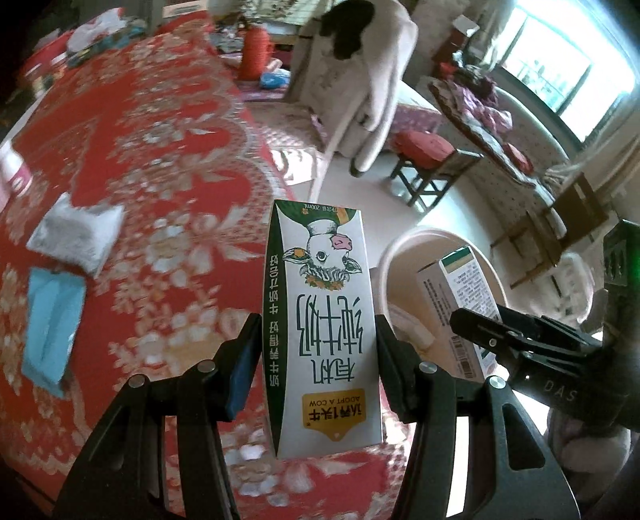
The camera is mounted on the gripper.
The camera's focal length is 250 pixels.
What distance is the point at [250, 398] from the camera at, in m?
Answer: 0.165 meters.
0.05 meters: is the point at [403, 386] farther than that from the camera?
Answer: Yes.
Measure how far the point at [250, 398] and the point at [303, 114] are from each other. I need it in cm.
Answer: 97.6 centimeters.
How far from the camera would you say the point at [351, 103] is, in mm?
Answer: 602 millimeters.
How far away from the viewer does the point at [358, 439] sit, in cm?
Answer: 8.2 centimeters.
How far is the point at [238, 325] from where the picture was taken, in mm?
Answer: 189 millimeters.
